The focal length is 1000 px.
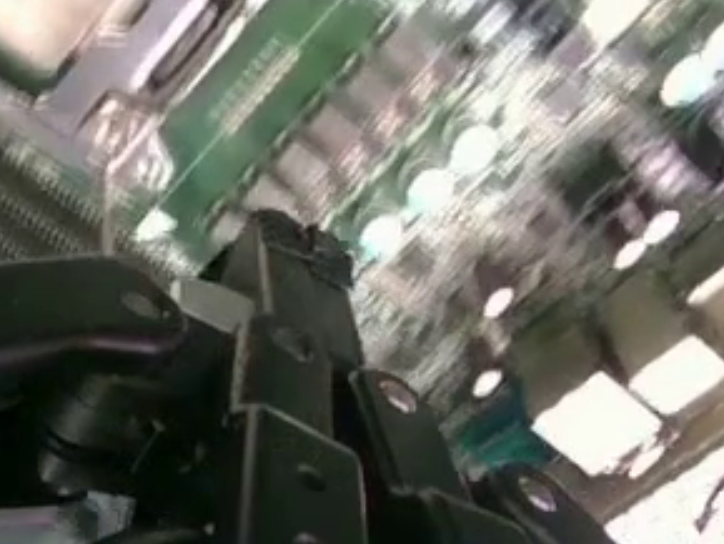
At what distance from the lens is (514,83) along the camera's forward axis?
0.675 feet

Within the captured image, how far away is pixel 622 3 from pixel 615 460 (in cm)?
9.5

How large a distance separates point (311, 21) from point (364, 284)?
0.061 m

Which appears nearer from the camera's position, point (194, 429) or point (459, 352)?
point (194, 429)

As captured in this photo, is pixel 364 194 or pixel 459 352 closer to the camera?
pixel 364 194

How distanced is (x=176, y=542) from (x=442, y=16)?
0.138 metres

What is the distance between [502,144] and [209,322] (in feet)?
0.354

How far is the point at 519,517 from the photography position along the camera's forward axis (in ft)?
0.374

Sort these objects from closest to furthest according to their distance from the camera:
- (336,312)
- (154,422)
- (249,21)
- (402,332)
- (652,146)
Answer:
1. (154,422)
2. (336,312)
3. (249,21)
4. (652,146)
5. (402,332)

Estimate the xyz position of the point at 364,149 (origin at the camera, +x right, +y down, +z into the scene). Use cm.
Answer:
(0.0, -2.5, 20.9)

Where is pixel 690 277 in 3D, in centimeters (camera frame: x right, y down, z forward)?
(6.8, 0.1, 22.0)

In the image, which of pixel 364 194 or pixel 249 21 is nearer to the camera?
pixel 249 21

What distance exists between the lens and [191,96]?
201 millimetres

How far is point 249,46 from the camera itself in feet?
0.644

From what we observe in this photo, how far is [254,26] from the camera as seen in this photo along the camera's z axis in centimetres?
19.5

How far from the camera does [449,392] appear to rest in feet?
0.805

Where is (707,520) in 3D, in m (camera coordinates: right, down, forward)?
(0.067, 0.049, 0.202)

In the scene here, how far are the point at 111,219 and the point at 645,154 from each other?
11.2cm

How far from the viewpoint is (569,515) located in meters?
0.119

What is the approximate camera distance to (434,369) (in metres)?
0.241

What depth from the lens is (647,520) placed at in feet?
0.700

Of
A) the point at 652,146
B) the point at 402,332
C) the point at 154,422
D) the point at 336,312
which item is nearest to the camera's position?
the point at 154,422
